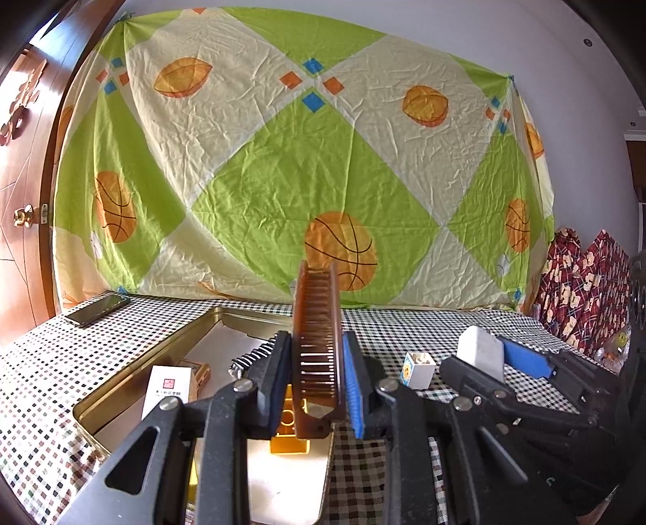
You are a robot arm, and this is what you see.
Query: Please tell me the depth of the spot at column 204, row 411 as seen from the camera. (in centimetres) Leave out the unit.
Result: 6.9
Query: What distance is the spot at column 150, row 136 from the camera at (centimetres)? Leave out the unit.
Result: 37.6
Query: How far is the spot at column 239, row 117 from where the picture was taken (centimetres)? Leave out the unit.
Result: 39.7
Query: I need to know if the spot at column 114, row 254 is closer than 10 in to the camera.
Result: nope
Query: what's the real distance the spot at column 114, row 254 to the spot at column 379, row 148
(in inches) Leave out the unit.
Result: 24.4
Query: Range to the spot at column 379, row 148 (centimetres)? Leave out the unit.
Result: 45.1
